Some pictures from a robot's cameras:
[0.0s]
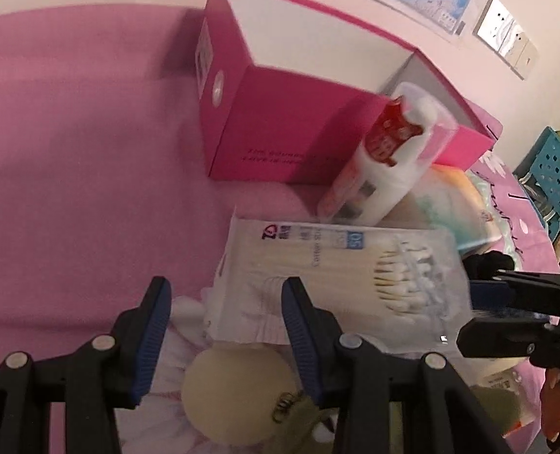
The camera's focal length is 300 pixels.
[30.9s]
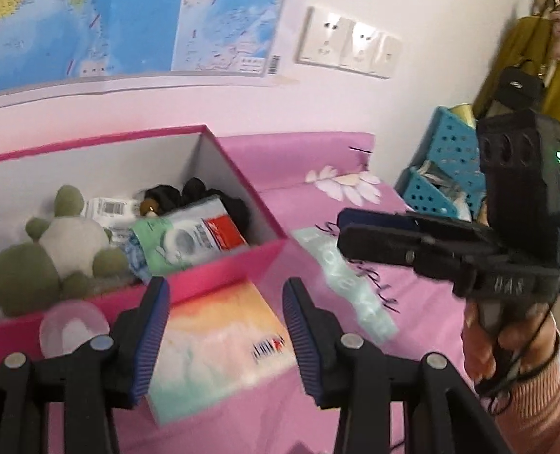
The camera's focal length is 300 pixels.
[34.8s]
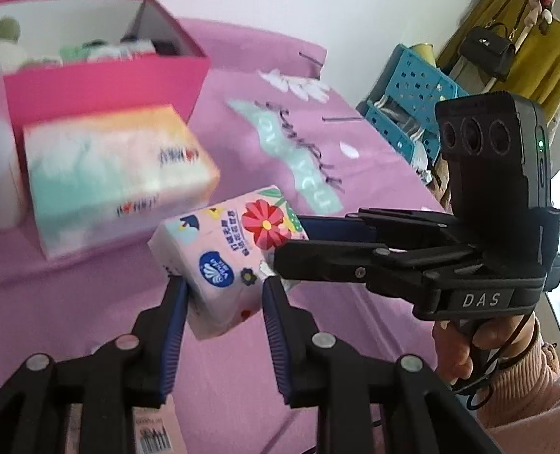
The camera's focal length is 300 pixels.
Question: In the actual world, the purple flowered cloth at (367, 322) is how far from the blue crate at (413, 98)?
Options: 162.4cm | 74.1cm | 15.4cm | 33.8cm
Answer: 74.1cm

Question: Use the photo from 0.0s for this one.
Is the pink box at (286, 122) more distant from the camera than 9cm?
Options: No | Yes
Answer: Yes

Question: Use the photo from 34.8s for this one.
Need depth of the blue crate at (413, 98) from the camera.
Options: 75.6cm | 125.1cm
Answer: 75.6cm

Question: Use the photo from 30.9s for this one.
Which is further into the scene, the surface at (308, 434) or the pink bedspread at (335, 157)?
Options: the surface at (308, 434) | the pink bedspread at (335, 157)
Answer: the pink bedspread at (335, 157)

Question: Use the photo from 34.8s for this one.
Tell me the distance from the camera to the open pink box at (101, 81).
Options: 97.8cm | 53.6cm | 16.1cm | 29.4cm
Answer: 16.1cm

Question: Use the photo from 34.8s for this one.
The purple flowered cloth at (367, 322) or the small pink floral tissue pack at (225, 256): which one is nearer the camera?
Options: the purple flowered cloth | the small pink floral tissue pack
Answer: the small pink floral tissue pack

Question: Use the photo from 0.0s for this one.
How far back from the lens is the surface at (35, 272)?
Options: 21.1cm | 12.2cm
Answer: 12.2cm

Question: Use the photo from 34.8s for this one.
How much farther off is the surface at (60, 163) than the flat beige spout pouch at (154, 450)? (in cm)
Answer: 2.6cm

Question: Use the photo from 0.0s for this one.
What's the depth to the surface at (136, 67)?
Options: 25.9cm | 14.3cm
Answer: 25.9cm

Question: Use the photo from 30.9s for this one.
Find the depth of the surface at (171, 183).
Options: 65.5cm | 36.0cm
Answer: 36.0cm

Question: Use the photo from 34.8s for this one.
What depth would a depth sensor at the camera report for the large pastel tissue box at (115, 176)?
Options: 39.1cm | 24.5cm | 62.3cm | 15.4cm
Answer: 15.4cm

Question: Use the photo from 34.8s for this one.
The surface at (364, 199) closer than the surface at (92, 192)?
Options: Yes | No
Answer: No

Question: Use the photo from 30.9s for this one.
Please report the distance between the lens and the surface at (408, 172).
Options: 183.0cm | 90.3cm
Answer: 90.3cm

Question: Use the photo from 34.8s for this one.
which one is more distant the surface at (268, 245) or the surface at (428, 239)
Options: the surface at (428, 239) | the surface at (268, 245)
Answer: the surface at (428, 239)

